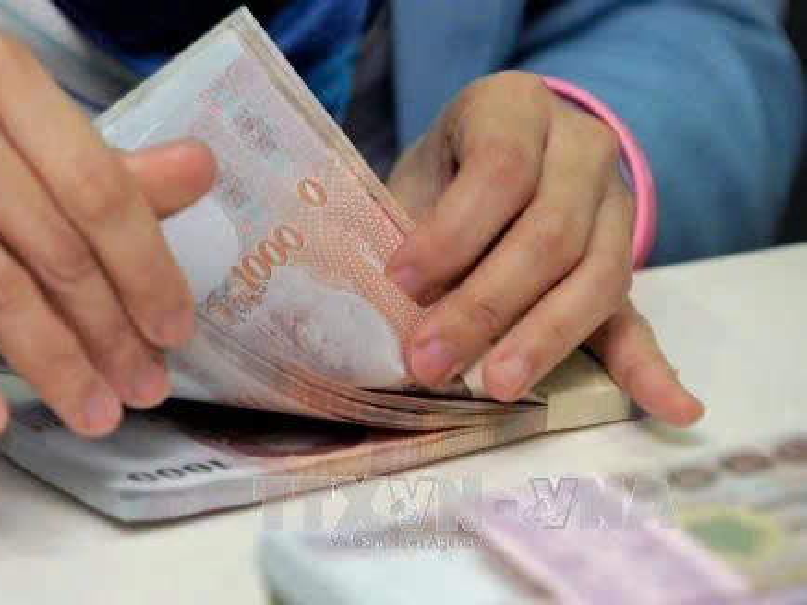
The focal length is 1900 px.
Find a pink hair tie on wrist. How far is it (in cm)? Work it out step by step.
Location: (630, 161)
Opposite edges: (567, 82), (649, 257)
Size in the image = √((649 − 567)² + (257 − 82)²) = 193 px
Physical size ≈ 5.8 cm
Distance = focal length × physical size ÷ size in the image = 1900 × 5.8 ÷ 193 = 57.1 cm
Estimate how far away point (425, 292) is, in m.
0.446
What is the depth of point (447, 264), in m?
0.447
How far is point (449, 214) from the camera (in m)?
0.450
